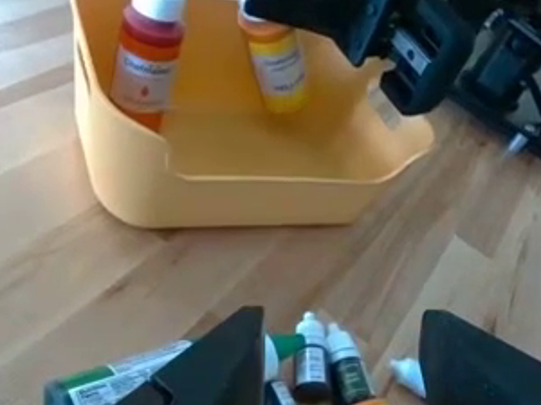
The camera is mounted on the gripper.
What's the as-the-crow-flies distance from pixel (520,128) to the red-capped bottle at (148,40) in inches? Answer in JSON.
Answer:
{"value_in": 15.9}
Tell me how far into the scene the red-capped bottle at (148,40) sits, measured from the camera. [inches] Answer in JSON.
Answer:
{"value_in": 13.1}
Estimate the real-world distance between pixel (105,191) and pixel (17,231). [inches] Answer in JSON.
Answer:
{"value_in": 1.9}
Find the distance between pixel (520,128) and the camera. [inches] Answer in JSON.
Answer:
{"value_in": 22.8}
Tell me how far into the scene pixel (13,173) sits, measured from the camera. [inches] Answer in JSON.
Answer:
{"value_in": 13.2}
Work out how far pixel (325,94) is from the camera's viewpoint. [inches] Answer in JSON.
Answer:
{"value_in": 17.7}
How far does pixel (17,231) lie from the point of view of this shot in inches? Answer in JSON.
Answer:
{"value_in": 12.1}
